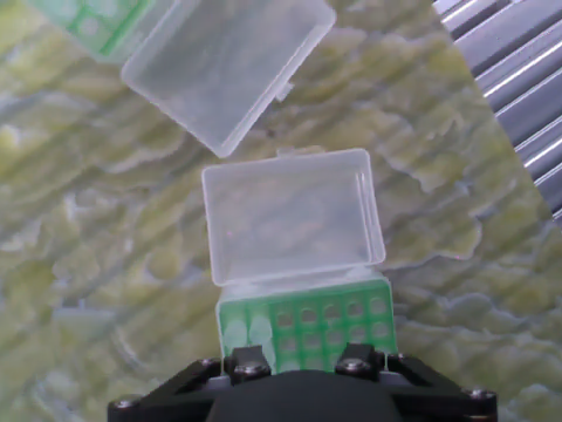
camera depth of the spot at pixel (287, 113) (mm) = 494
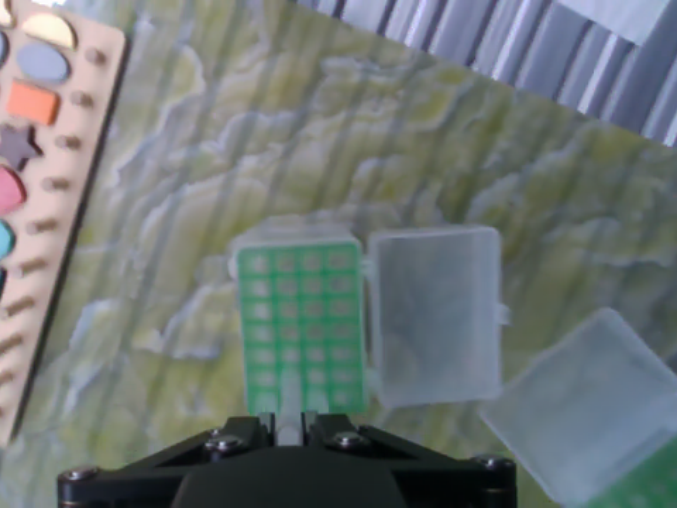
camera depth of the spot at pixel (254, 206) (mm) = 562
